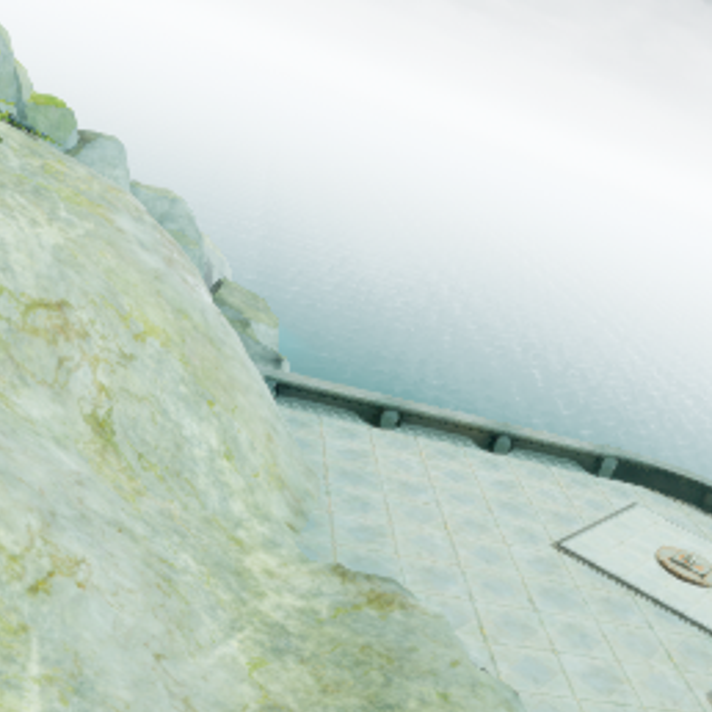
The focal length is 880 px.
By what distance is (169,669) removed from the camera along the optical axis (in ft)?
41.3

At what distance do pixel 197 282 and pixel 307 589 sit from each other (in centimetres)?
925

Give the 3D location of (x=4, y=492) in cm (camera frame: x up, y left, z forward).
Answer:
(-193, 461, 1260)

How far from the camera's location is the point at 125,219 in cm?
2272

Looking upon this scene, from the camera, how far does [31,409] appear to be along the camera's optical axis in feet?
51.2

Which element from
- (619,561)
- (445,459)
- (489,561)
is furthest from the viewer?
(445,459)

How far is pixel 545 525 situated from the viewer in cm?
2300

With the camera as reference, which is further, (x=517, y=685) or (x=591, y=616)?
(x=591, y=616)

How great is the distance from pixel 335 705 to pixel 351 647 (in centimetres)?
178

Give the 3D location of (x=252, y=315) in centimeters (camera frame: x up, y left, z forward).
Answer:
(109, 312, 2987)

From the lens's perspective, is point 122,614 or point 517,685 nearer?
point 122,614

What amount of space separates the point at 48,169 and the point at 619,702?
17421mm

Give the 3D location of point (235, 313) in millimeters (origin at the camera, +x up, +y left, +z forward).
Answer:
(1151, 3585, 29461)

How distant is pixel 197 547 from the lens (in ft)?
52.4

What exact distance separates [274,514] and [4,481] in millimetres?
7326

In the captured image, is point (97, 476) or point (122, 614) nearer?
point (122, 614)

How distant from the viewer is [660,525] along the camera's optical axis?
81.6ft

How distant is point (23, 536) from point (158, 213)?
19930 mm

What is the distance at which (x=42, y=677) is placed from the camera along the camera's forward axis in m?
11.1

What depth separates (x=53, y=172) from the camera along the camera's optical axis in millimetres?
22538

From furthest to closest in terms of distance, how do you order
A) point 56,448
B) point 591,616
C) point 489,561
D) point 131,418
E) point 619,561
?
point 619,561
point 489,561
point 591,616
point 131,418
point 56,448

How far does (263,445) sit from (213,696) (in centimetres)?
823

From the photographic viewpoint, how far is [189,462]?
18217 mm
